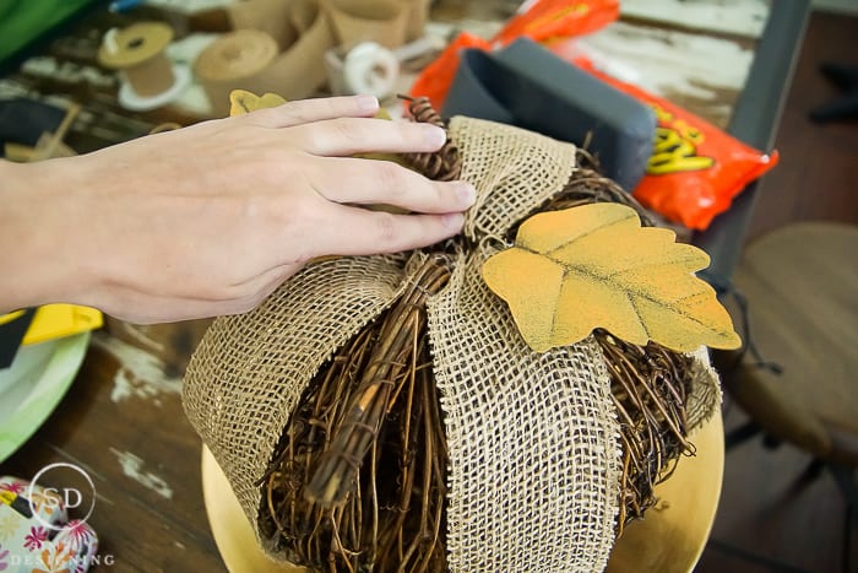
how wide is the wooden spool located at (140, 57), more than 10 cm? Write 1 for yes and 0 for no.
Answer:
0
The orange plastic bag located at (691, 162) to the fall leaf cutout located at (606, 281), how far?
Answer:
My estimate is 22.7 cm.
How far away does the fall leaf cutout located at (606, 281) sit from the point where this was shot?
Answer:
It's about 42.3 cm away.
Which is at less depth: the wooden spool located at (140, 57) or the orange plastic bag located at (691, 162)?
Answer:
The orange plastic bag.
